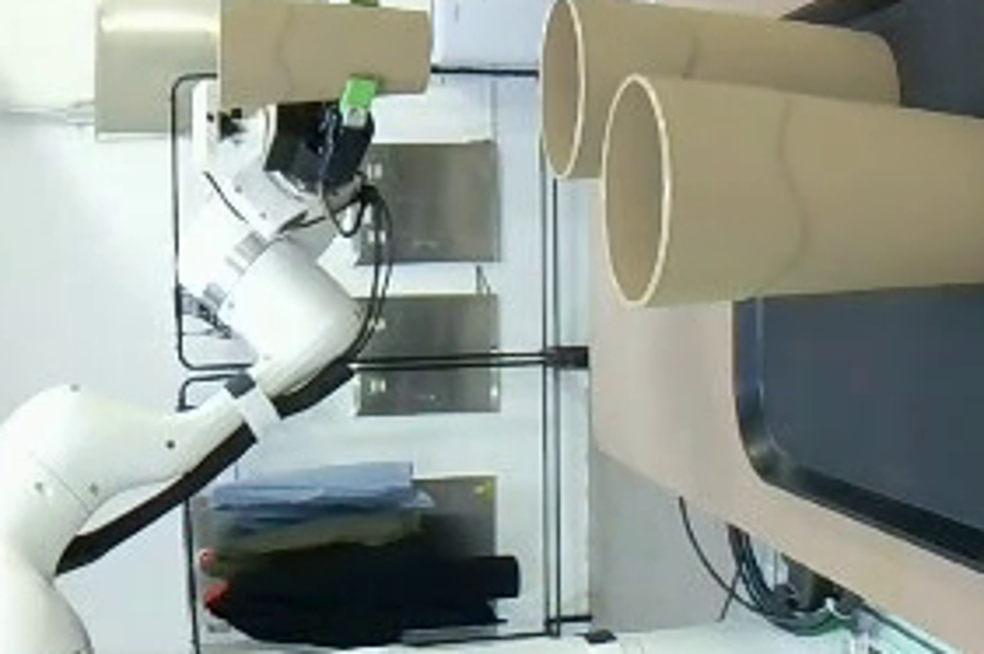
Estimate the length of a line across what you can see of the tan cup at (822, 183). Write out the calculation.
Actual size ≈ 7.1 cm
Edge pixels: (822, 99), (822, 292)
Size in the image = 292 − 99 = 193 px
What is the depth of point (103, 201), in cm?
404.5
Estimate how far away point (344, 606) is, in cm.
411.7
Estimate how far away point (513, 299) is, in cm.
426.6
